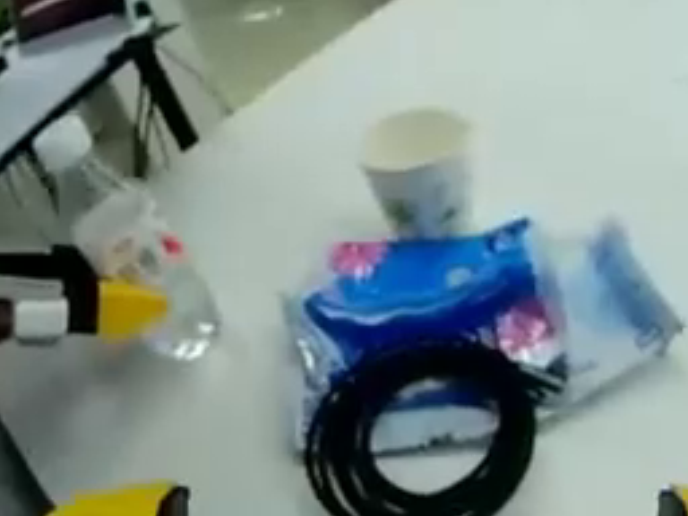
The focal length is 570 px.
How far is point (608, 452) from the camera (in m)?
0.249
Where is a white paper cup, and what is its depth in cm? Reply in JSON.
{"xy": [417, 170], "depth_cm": 32.5}
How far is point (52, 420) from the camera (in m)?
0.343
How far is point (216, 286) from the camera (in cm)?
41.6
